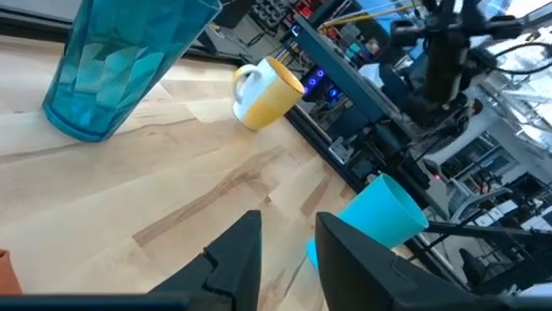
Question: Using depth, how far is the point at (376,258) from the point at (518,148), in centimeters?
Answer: ~541.3 cm.

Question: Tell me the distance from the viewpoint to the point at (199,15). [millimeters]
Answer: ~251 mm.

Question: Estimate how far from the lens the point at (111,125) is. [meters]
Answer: ~0.313 m.

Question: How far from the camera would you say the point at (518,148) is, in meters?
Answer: ~4.509 m.

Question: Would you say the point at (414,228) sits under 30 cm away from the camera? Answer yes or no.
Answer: No.

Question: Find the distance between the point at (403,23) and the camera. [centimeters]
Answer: ~57.1 cm.

